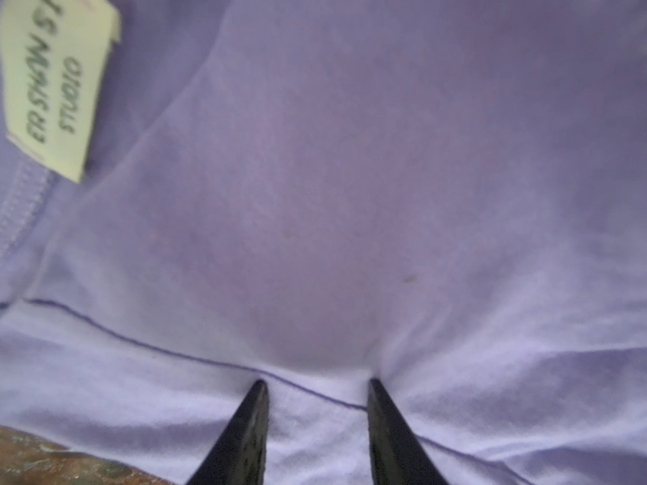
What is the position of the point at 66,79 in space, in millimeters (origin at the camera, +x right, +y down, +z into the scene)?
(-51, -31, 53)

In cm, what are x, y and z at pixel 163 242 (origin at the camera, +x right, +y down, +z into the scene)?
(-4.2, 0.0, 7.0)

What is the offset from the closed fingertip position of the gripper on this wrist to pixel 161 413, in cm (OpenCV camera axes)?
(-5.9, 1.1, 0.8)

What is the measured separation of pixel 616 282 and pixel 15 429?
224mm

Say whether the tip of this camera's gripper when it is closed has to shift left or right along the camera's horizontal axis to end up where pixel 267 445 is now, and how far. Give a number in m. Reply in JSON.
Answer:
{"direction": "left", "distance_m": 0.020}

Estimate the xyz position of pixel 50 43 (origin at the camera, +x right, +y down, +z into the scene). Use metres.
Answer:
(-0.052, -0.035, 0.050)

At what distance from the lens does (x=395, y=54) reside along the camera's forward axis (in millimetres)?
55

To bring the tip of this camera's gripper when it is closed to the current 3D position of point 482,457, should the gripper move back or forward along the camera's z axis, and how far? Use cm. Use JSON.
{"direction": "forward", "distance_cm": 2.1}

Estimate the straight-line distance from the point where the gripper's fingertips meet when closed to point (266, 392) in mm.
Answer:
17

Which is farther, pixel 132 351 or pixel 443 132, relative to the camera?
pixel 132 351

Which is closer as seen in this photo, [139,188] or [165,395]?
[139,188]

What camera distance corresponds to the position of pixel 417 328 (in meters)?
0.084

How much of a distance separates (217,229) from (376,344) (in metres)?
0.058

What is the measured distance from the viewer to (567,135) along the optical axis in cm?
6.1

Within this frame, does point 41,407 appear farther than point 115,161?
Yes

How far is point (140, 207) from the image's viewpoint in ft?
0.216

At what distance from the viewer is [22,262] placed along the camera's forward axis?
0.237ft

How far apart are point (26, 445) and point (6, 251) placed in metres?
0.108

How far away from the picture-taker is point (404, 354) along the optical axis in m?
0.088

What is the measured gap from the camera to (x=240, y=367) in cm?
9.0

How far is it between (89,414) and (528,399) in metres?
0.161

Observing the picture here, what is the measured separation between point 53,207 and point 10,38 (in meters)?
0.034

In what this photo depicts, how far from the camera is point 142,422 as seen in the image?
10.5cm

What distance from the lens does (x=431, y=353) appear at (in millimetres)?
88
